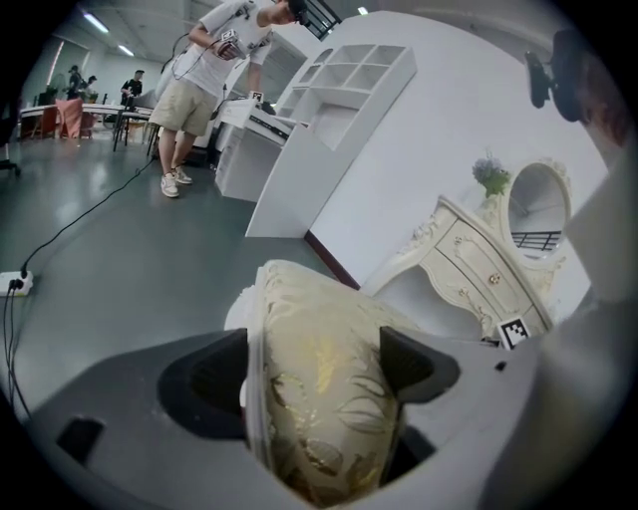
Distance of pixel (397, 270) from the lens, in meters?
About 0.469 meters.

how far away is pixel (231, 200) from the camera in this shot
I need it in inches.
About 47.8 inches.

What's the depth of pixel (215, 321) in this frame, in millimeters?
About 469 millimeters.

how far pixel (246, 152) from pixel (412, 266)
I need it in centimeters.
About 140.9 centimeters.

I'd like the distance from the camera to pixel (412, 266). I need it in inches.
About 17.7 inches.

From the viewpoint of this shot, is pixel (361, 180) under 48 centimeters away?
No.

